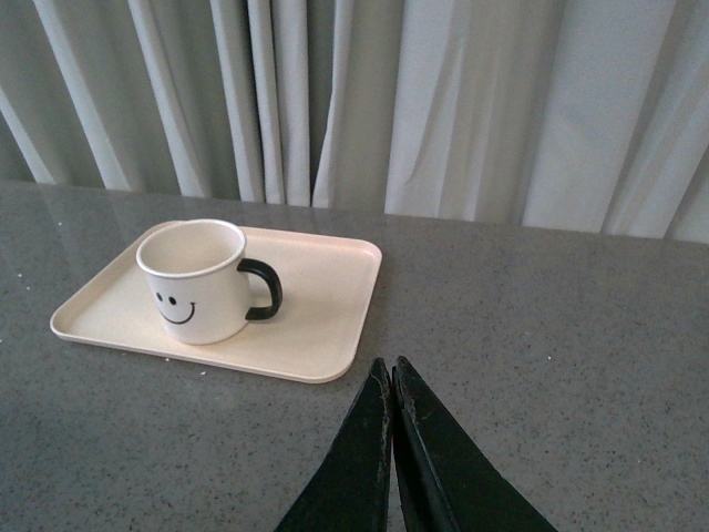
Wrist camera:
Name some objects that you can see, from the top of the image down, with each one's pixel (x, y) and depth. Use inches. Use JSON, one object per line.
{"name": "white curtain", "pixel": [591, 115], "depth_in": 19.2}
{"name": "white smiley mug", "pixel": [195, 270], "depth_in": 17.9}
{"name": "beige tray", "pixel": [328, 283], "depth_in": 19.7}

